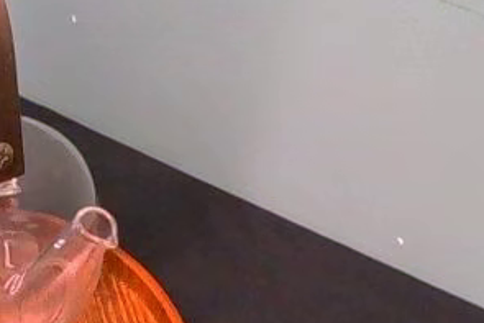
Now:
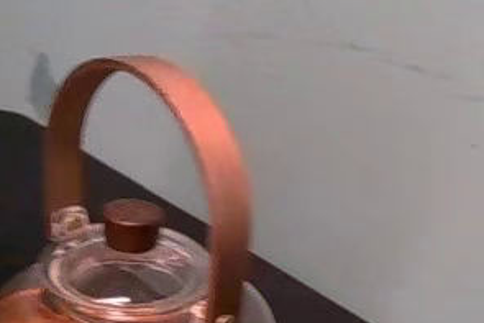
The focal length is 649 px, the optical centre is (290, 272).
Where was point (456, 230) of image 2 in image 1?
[305, 77]
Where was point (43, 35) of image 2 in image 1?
out of view
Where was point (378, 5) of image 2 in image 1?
out of view
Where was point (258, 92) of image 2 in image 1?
out of view
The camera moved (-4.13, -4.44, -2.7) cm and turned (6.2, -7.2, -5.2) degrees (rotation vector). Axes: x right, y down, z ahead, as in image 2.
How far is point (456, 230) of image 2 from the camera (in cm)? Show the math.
Same point in image 1: (305, 77)
Lens distortion: small
Without the rotation = (305, 77) rotated by (-6.2, 7.2, 5.2) degrees = (400, 155)
Shift in y = 155 - 230 = -75 px
Pixels from centre = 155 - 272 = -117 px
Depth = (focal length × move down - pixels from centre × move ahead) / shift = (649 × (-4.44) - (-117) × (-2.7)) / (-75) = (-2881.56 - 315.9) / (-75) = -3197.46 / (-75) = 42.6 cm
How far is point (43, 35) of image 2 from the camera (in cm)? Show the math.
Same point in image 1: out of view, so can't triangulate
Depth ≈ 75.4 cm
